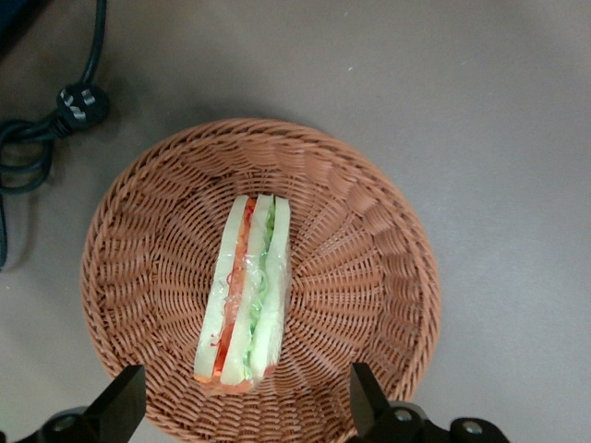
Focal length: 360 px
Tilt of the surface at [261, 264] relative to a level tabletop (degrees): 43 degrees
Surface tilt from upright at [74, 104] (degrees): 75 degrees
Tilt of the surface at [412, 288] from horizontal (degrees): 56 degrees
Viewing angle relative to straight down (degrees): 10 degrees
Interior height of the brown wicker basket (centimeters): 4.2 cm
